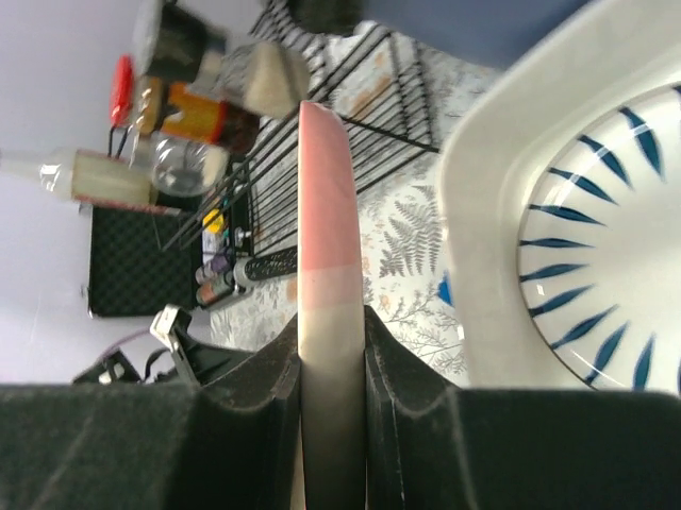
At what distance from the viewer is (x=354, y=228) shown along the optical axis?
10.8 cm

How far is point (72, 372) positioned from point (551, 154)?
2.875 feet

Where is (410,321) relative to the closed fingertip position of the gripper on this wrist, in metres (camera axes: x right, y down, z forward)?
(0.075, 0.046, 0.293)

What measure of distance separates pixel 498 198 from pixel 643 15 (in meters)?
0.14

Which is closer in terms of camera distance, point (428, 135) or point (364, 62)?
point (428, 135)

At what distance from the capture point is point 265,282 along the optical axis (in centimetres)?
72.7

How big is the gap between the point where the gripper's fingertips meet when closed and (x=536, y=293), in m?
0.22

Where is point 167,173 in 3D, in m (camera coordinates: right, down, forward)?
(-0.206, -0.103, 0.495)

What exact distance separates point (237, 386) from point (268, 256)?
592 millimetres

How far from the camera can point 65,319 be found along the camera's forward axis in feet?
2.65

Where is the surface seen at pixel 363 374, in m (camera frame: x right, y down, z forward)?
(0.005, 0.027, 0.097)

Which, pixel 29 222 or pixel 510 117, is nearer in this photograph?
pixel 510 117

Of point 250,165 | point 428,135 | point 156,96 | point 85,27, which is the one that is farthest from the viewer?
point 250,165

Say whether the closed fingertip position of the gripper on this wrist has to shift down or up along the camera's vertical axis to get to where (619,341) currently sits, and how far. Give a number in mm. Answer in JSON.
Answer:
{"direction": "down", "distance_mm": 35}

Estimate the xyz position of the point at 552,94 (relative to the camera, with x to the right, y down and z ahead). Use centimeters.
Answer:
(14.5, -11.3, 28.3)

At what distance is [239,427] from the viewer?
0.146ft

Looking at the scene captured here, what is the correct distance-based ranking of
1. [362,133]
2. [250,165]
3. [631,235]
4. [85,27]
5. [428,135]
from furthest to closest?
[250,165] → [85,27] → [362,133] → [428,135] → [631,235]

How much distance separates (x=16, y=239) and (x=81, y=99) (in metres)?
0.31

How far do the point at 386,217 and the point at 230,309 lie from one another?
48.2 centimetres

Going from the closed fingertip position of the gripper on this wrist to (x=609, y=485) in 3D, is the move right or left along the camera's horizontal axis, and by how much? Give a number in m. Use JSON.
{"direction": "right", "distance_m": 0.020}

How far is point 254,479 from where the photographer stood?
0.06 metres

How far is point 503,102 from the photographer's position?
0.29 metres

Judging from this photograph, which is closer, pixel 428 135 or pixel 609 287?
pixel 609 287

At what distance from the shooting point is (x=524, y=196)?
33.3 cm

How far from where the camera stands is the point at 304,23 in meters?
0.24

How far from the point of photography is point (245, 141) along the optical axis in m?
0.44

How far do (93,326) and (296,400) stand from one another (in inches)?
35.87
